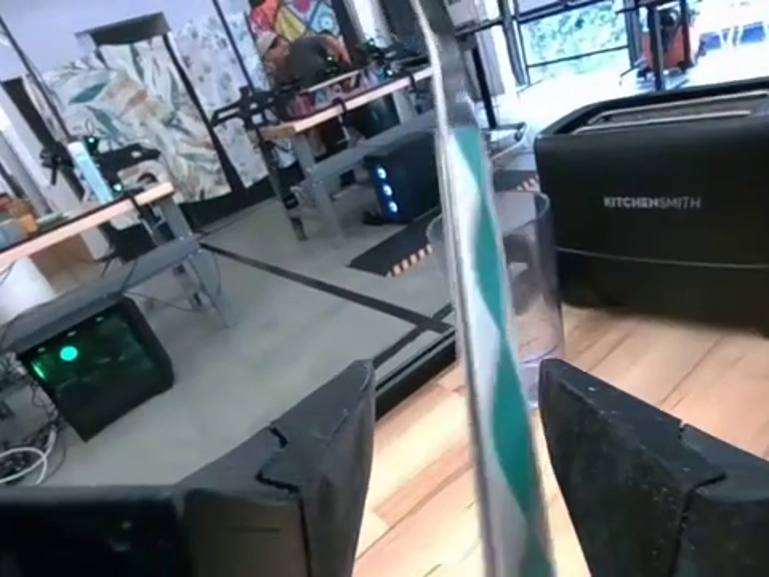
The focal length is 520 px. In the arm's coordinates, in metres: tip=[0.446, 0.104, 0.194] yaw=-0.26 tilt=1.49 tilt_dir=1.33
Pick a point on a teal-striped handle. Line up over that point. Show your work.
Teal-striped handle: at (483, 335)
Where the gripper would land: (457, 384)
Error right in the image ~ 0.007 m
Error up in the image ~ 0.003 m
Image right, in the arm's axes = (cos(yaw), sin(yaw)) = (cos(-0.26), sin(-0.26)) = (0.966, -0.257)
Image up, in the arm's axes = (-sin(yaw), cos(yaw)) = (0.257, 0.966)
Move = error right * image right + error up * image up = 0.007 * (0.966, -0.257) + 0.003 * (0.257, 0.966) = (0.008, 0.001) m
Target = tip + move = (0.446, 0.104) + (0.008, 0.001) = (0.454, 0.105) m
Distance to move = sqrt(0.008**2 + 0.001**2) = 0.008 m
Lined up to begin with (within 0.02 m)? 0.008 < 0.02, so yes
